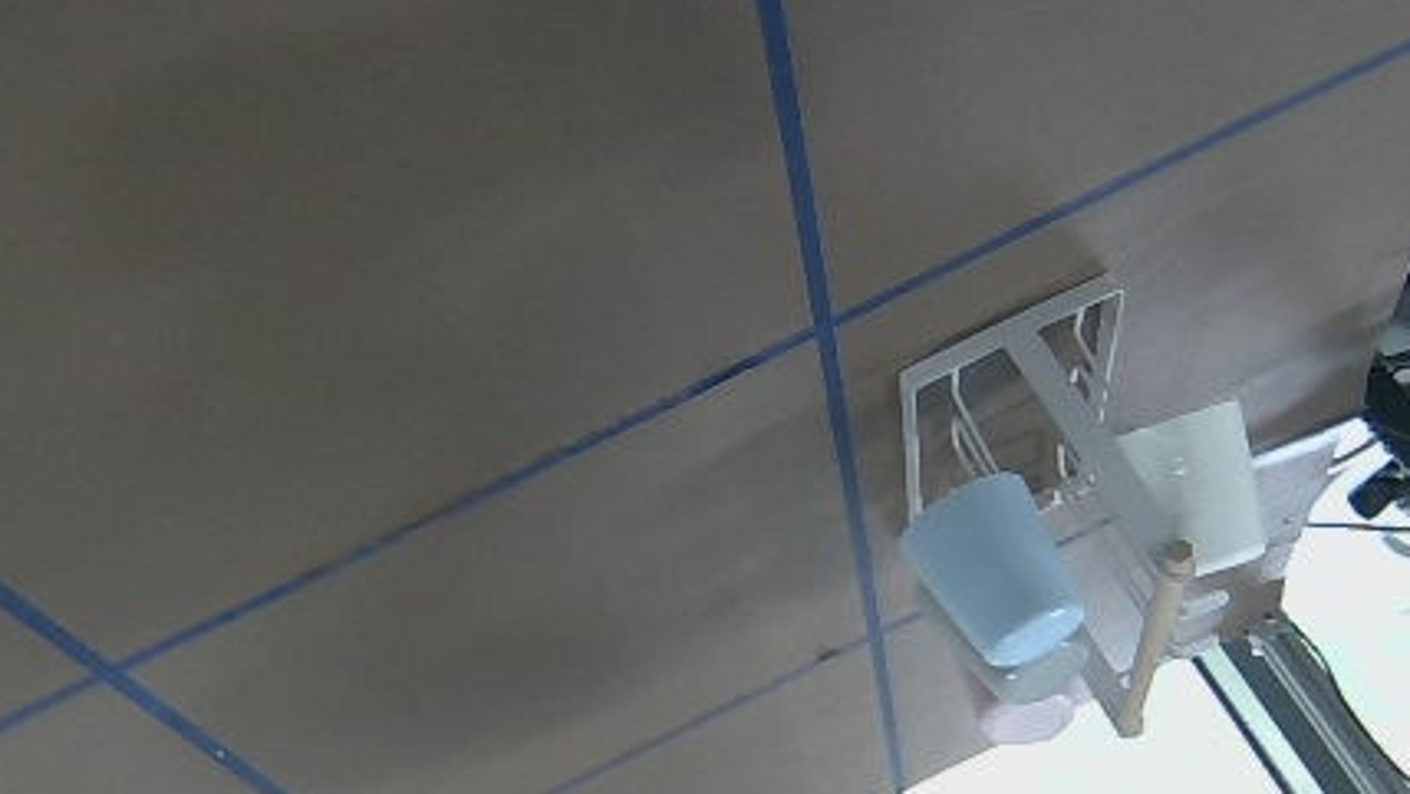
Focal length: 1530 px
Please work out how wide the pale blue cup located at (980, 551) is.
approx. 7 cm

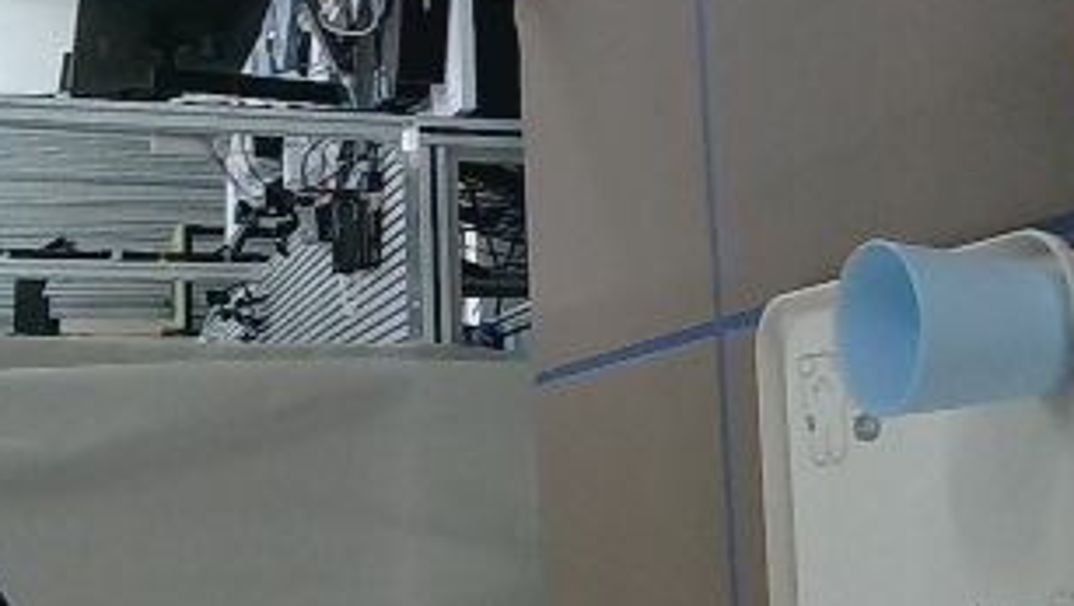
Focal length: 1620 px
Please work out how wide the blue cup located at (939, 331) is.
approx. 6 cm

